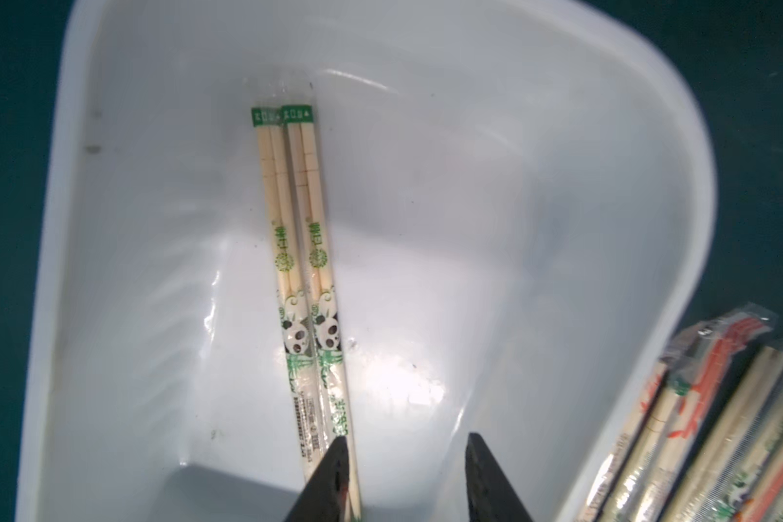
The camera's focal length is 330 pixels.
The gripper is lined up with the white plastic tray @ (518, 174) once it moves 48 millimetres to the right and 49 millimetres up.
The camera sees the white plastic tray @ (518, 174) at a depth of 142 millimetres.
